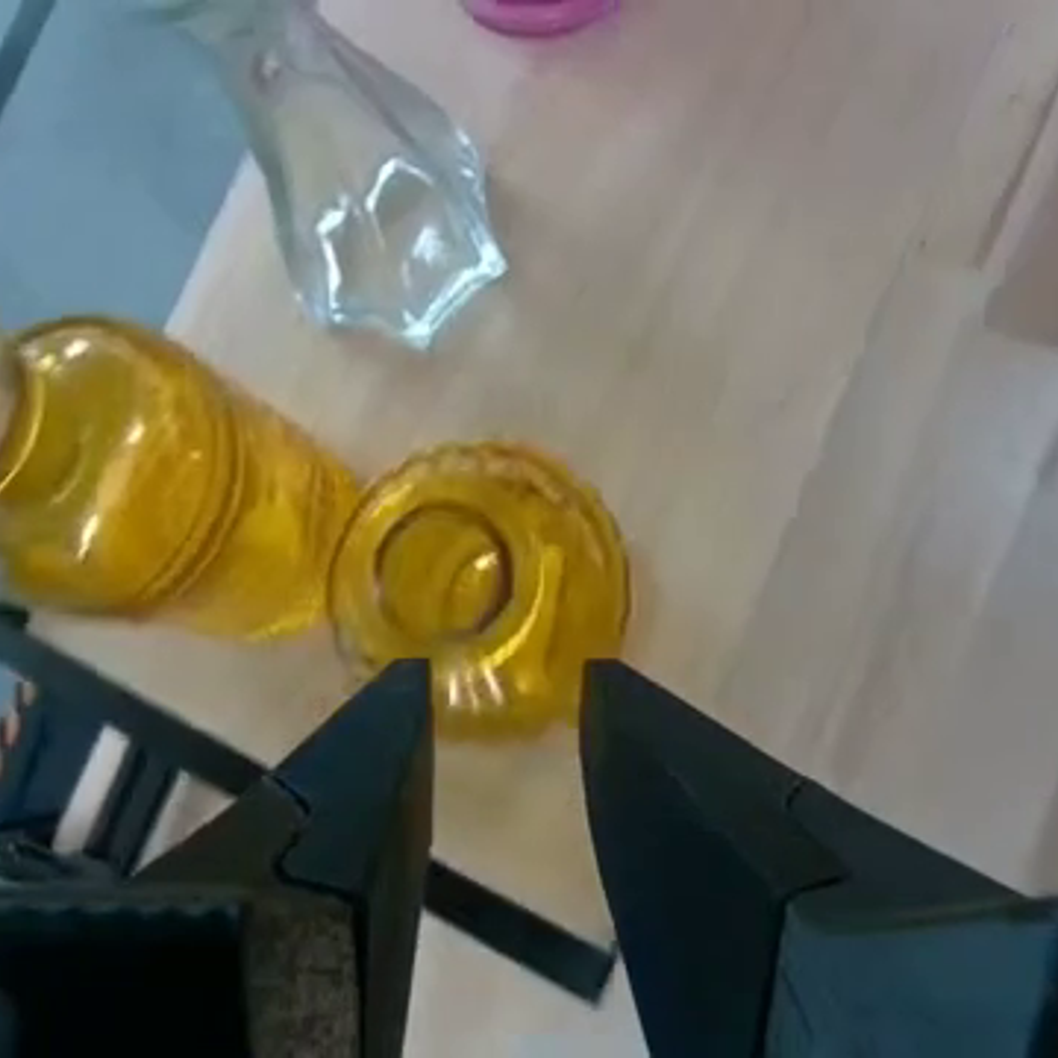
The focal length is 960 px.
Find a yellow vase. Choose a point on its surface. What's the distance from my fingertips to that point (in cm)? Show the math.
Where the fingertips would meet: at (520, 703), depth ≈ 11.0 cm
Yellow vase: at (148, 504), depth ≈ 18.5 cm
Forward = object depth - fingertip depth = 18.5 - 11.0 = 7.5 cm
Right of the fingertips ≈ -6.5 cm
Down from the fingertips ≈ -2.5 cm
Straight-line distance = √(forward² + right² + down²) = √(7.5² + (-6.5)² + (-2.5)²) = 10.2 cm
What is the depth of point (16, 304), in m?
1.599
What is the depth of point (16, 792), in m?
1.417
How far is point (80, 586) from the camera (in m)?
0.187
